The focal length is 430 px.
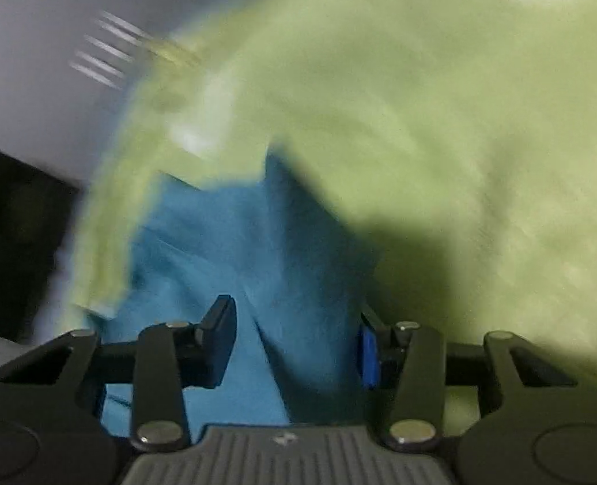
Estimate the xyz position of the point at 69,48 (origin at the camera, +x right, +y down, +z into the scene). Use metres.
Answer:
(-0.948, -0.791, 1.444)

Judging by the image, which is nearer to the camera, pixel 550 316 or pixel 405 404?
pixel 405 404

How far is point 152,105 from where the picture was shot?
0.512m

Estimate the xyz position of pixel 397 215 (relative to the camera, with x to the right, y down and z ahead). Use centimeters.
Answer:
(5.1, -1.3, 21.7)

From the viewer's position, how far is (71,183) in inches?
64.96

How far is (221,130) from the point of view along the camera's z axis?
0.341 m

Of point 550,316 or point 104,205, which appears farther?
point 104,205

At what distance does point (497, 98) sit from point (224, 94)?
0.224 m

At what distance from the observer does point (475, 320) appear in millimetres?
163

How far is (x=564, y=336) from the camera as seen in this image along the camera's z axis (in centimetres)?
12.9

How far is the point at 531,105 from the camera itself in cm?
17.1

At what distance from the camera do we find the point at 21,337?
1595mm

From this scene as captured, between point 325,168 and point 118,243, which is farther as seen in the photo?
point 118,243

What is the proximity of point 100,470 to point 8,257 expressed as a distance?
1869 millimetres

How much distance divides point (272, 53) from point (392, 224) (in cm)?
16.3

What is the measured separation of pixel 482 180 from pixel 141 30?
1773mm

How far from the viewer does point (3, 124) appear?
143.3 centimetres
